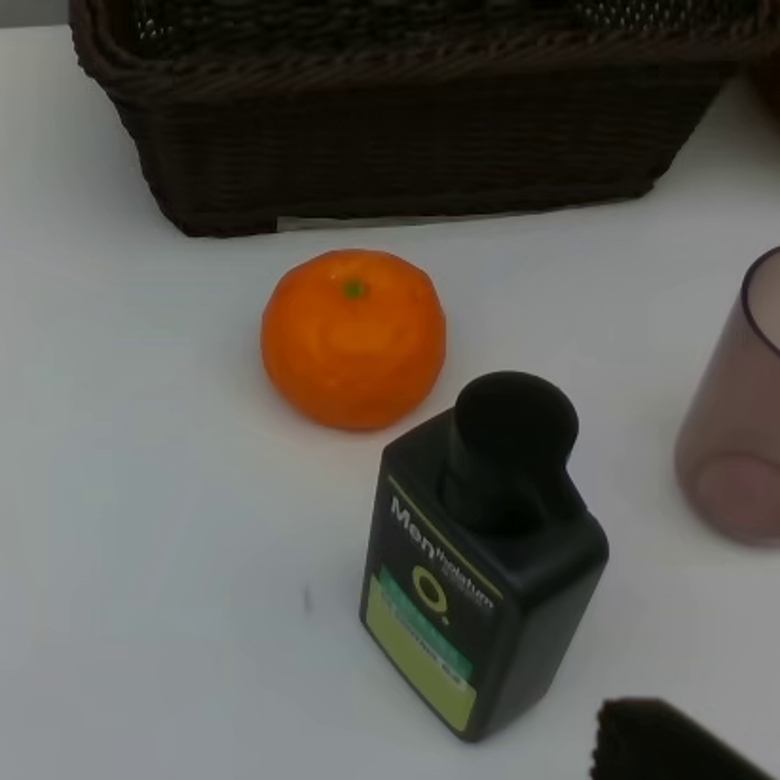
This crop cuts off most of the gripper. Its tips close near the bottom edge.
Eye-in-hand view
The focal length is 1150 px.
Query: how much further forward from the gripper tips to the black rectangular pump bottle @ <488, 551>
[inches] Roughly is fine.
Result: Something like 7 in.
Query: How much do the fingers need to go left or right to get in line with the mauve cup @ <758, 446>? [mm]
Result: About 171 mm to the right.
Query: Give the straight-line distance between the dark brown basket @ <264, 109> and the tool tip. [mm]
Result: It's 387 mm.
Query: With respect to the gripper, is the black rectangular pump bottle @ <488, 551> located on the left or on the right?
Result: Right.
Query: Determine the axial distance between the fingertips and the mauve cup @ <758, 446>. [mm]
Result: Still 258 mm.
